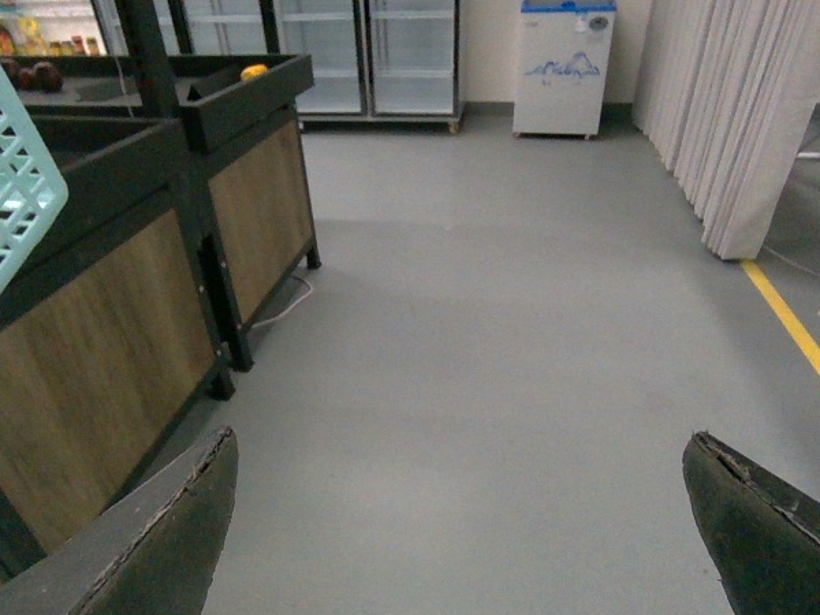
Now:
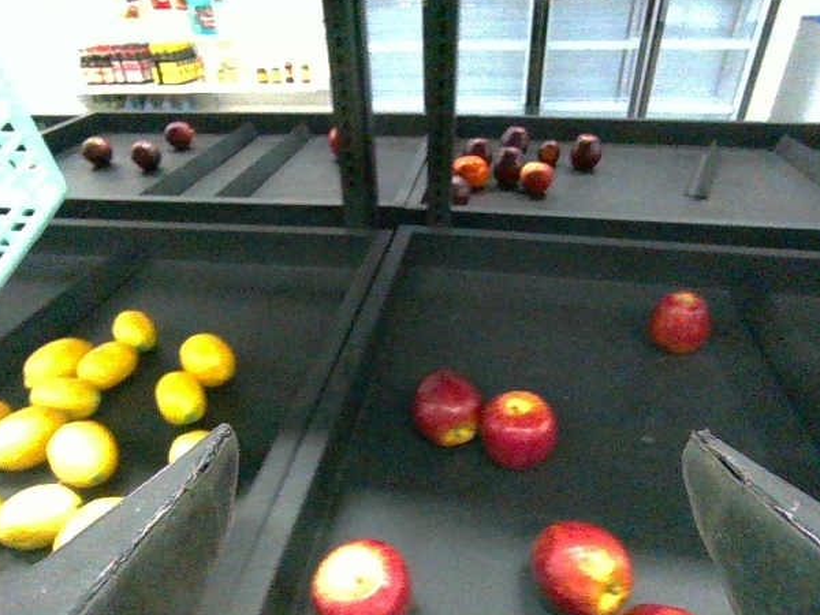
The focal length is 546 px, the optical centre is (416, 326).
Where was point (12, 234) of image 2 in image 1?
[14, 238]
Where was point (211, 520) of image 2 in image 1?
on the gripper
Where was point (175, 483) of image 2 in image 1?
on the gripper
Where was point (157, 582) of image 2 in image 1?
on the gripper
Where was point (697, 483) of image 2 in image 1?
on the gripper
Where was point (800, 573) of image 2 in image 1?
on the gripper
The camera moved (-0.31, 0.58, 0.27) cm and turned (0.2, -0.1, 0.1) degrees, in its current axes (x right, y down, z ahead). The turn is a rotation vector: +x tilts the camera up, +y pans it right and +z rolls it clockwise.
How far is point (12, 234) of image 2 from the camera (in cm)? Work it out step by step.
Same point in image 1: (14, 238)
Lens distortion: small
Without the rotation = (14, 238) rotated by (-0.2, 0.1, -0.1) degrees = (16, 241)
Parallax in y = 241 - 234 = 7 px, too small to triangulate
Depth by eye: about 52.1 cm
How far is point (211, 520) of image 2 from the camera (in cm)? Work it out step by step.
Same point in image 1: it moves with the camera, so can't triangulate
Depth by eye: about 8.8 cm
